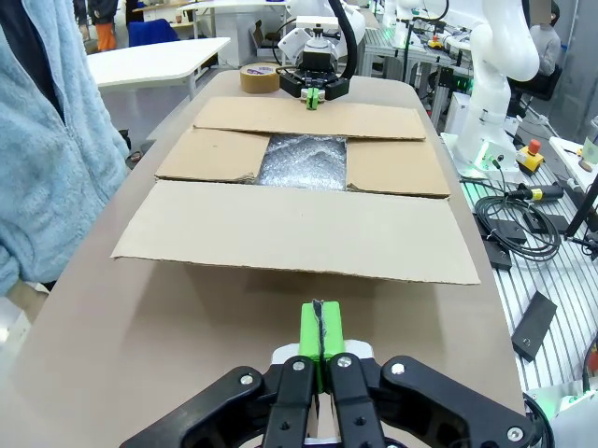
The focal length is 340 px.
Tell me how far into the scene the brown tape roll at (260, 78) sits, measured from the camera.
About 0.77 m.

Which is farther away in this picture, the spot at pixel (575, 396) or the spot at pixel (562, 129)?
The spot at pixel (562, 129).

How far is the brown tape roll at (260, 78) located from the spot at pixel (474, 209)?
About 0.62 m.

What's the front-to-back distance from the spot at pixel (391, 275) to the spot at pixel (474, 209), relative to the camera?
About 0.47 m.

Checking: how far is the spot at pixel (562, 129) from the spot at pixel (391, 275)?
About 4.11 m.

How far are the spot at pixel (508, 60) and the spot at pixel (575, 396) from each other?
About 0.70 m.

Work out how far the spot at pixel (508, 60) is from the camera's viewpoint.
About 0.59 m.

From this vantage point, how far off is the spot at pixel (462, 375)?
About 0.32 m.

